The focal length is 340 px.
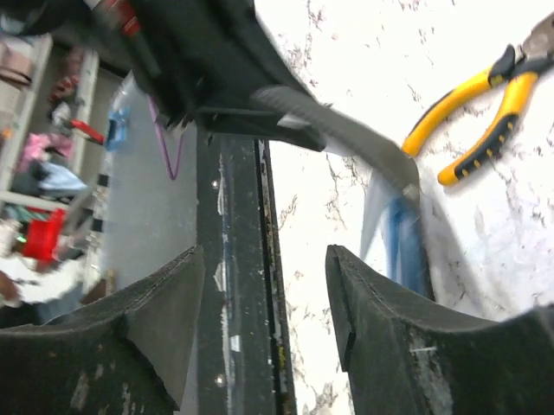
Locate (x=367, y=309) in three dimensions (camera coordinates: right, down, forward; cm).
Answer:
(2.3, 2.6, 8.9)

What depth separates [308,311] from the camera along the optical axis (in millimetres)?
306

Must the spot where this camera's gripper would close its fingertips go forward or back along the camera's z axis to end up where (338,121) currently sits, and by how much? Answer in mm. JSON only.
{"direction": "forward", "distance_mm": 40}

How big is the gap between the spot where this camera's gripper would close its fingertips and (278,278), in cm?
20.2

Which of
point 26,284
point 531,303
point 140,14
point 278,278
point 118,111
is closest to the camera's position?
point 140,14

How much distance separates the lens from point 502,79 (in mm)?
224

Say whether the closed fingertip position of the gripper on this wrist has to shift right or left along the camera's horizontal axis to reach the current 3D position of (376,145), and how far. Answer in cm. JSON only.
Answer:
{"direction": "right", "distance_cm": 5.8}

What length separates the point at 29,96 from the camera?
1.932 metres

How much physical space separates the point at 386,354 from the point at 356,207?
0.229 meters

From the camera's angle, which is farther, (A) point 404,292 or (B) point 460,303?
(B) point 460,303

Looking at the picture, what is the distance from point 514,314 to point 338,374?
0.136 meters

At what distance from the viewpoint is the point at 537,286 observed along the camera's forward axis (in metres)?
0.193

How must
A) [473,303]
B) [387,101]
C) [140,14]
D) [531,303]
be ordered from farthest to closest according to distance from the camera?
[387,101] → [473,303] → [531,303] → [140,14]

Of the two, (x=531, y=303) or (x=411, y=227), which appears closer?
(x=531, y=303)

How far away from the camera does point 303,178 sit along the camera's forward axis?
1.147ft

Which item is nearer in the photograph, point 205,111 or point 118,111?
point 205,111

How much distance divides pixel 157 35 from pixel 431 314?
0.165 m

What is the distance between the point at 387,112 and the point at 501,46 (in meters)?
0.091

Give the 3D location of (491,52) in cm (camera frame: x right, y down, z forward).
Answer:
(15.3, -11.4, 24.2)

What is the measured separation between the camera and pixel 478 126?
0.237 metres

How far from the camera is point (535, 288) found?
0.194 m

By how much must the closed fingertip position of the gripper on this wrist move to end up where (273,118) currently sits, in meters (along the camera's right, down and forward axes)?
(0.002, -0.074, 0.054)

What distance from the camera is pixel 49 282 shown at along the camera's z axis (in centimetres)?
99.3

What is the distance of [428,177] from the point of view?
10.00 inches

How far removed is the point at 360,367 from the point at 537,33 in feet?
0.791

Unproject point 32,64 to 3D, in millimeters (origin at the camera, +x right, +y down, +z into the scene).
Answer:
(-1474, -869, 1998)

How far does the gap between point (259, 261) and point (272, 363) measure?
0.341 feet
